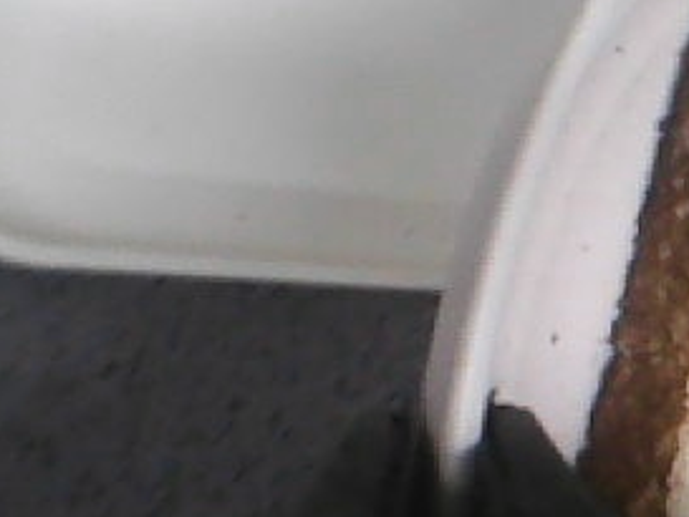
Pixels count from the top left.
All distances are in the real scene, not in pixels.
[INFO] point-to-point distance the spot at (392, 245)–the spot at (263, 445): 48 millimeters
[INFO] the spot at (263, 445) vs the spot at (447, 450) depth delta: 123 millimeters
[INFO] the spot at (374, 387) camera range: 249 millimeters
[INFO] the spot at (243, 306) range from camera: 239 millimeters
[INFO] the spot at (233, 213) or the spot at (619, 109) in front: The spot at (619, 109)
